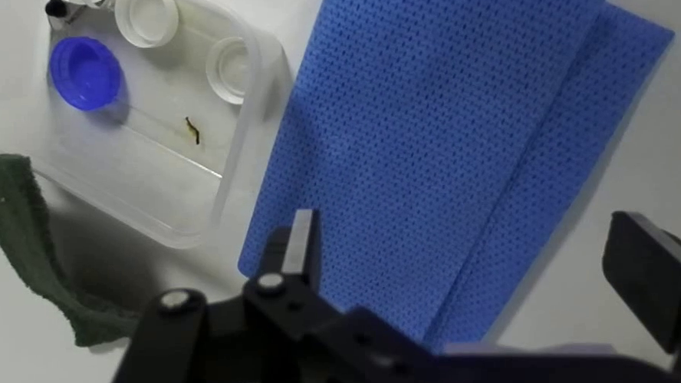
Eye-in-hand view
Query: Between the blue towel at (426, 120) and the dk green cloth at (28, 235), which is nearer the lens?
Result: The blue towel.
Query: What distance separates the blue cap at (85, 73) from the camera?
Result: About 315 millimetres.
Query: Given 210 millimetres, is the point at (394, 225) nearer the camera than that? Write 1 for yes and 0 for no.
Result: 0
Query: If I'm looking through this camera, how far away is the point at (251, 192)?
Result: About 313 millimetres.
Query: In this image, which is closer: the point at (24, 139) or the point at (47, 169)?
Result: The point at (47, 169).
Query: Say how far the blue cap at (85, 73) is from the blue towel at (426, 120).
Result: About 194 millimetres.
